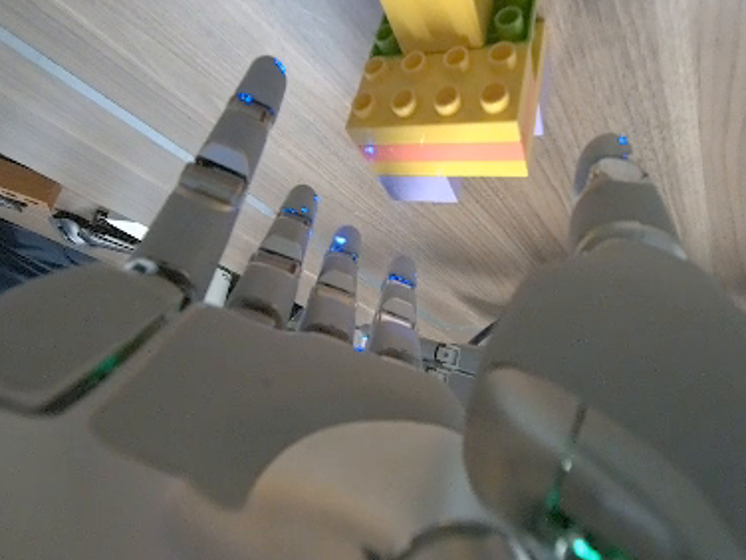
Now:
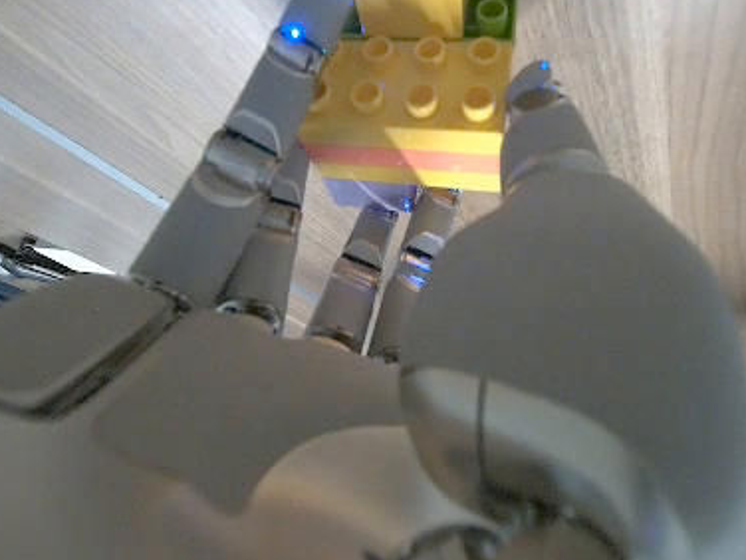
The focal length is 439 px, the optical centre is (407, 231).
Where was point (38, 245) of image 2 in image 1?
[110, 217]
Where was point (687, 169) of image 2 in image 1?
[719, 150]
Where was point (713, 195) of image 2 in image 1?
out of view
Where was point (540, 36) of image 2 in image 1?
[571, 26]
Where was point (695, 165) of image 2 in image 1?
[727, 146]
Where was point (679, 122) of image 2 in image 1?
[709, 104]
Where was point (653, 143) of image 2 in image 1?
[684, 125]
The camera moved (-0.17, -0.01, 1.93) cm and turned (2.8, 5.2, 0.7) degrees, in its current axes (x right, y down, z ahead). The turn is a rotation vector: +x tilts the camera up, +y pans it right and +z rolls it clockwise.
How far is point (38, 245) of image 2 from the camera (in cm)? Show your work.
Same point in image 1: (110, 217)
Lens distortion: small
Without the rotation = (110, 217) rotated by (-2.8, -5.2, -0.7) degrees = (48, 242)
Shift in x = 48 - 38 = 10 px
Pixels from centre = 48 - 407 = -359 px
Depth = (focal length * move right - pixels from centre * move ahead) / shift = (439 * (-0.17) - (-359) * 1.93) / 10 = (-74.63 - (-692.87)) / 10 = 618.24 / 10 = 61.8 cm
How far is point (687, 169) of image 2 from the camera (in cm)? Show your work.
Same point in image 1: (719, 150)
Lens distortion: small
Without the rotation = (719, 150) rotated by (-2.8, -5.2, -0.7) degrees = (660, 173)
Shift in x = 660 - 687 = -27 px
Pixels from centre = 660 - 407 = 253 px
Depth = (focal length * move right - pixels from centre * move ahead) / shift = (439 * (-0.17) - 253 * 1.93) / (-27) = (-74.63 - 488.29) / (-27) = -562.92 / (-27) = 20.8 cm
